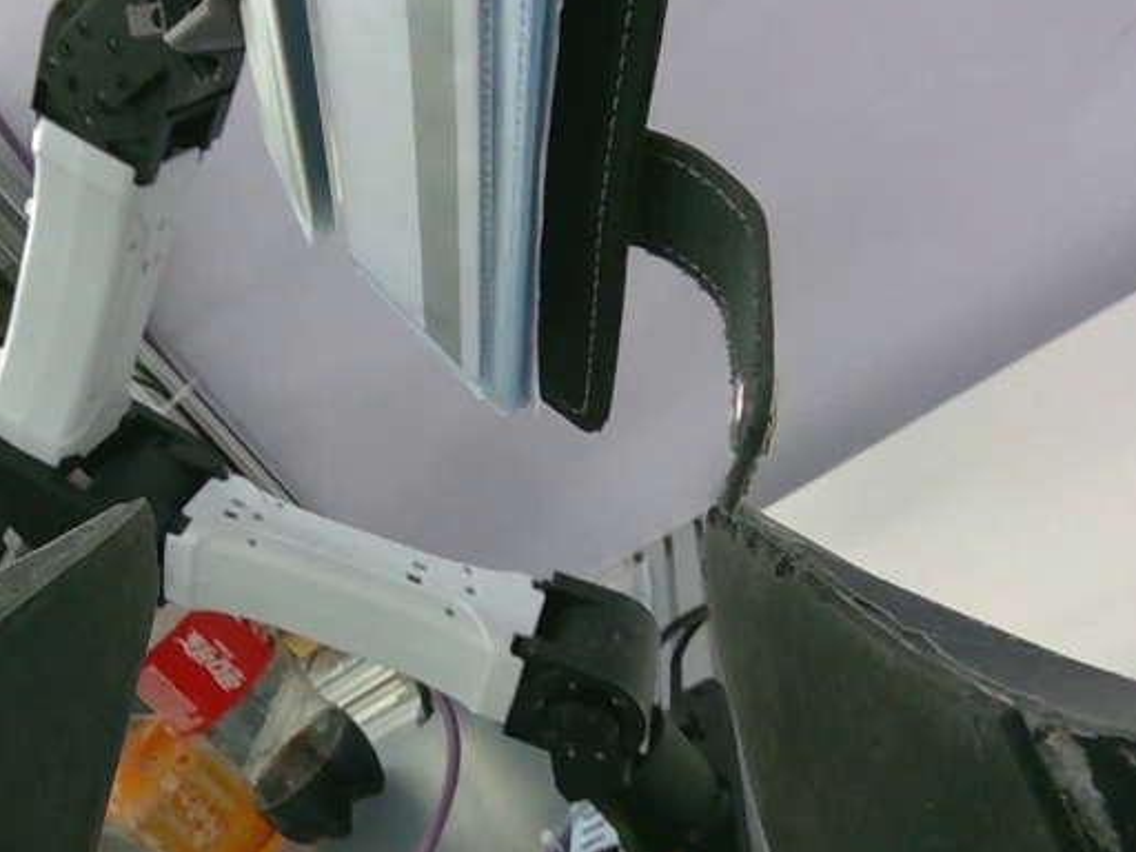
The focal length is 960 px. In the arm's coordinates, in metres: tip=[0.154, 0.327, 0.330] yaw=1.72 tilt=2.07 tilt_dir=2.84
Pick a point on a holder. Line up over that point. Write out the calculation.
Holder: pixel (593, 123)
Where the gripper would land: below the image
Error right in the image ≈ 0.054 m
Error up in the image ≈ -0.004 m
Image right, in the arm's axes = (cos(yaw), sin(yaw)) = (cos(1.72), sin(1.72)) = (-0.149, 0.989)
Image up, in the arm's axes = (-sin(yaw), cos(yaw)) = (-0.989, -0.149)
Move = error right × image right + error up × image up = 0.054 × (-0.149, 0.989) + (-0.004) × (-0.989, -0.149) = (-0.004, 0.054) m
Goal = tip + move = (0.154, 0.327) + (-0.004, 0.054) = (0.150, 0.381) m
Length of the move = √((-0.004)² + 0.054²) = 0.054 m
Lined up before moving (within 0.02 m)? 0.054 ≥ 0.02, so no
